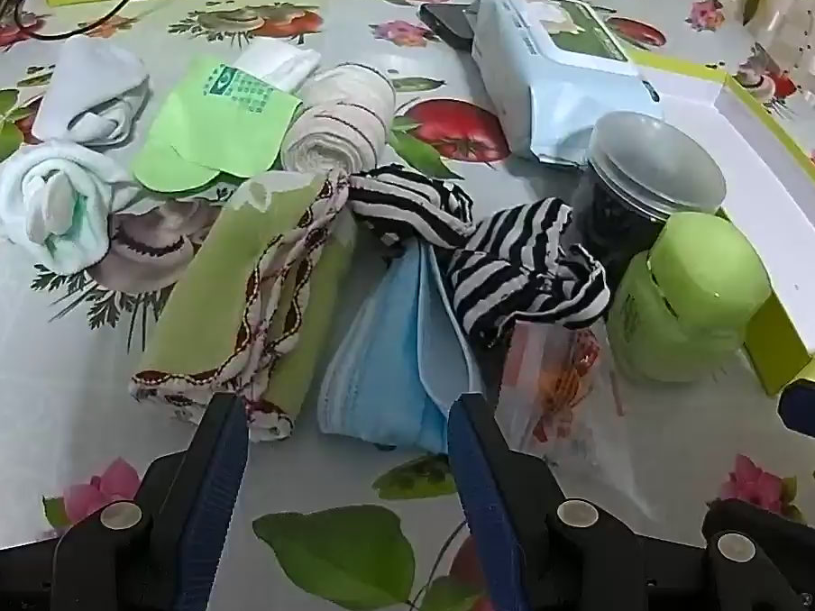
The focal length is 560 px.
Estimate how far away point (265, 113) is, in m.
0.24
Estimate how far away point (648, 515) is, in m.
0.16
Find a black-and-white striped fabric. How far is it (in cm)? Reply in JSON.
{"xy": [491, 259], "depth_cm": 19.1}
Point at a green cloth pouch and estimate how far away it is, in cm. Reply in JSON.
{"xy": [212, 128], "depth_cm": 24.2}
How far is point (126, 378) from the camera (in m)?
0.18
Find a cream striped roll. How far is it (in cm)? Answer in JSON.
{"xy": [338, 119], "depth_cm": 22.5}
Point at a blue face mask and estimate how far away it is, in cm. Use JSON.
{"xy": [401, 367], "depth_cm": 16.5}
